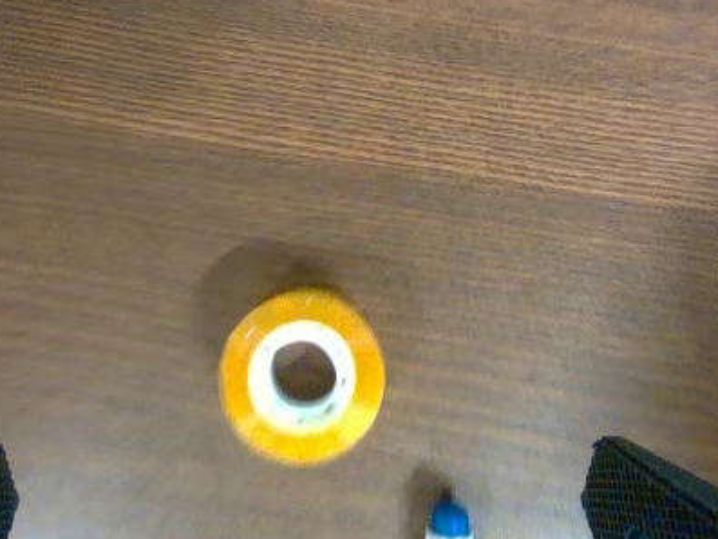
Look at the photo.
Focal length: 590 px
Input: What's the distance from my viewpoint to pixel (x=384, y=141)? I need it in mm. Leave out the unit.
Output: 209
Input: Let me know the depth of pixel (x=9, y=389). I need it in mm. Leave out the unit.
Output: 211
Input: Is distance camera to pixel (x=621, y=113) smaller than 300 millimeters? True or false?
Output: True.
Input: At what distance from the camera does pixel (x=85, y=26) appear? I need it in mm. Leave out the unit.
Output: 205
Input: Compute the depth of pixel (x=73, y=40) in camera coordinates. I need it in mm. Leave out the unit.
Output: 205
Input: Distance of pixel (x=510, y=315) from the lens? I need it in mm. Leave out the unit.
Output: 213
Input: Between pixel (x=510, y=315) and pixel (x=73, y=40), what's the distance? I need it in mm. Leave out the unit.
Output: 187
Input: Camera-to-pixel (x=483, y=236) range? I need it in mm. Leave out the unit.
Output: 211
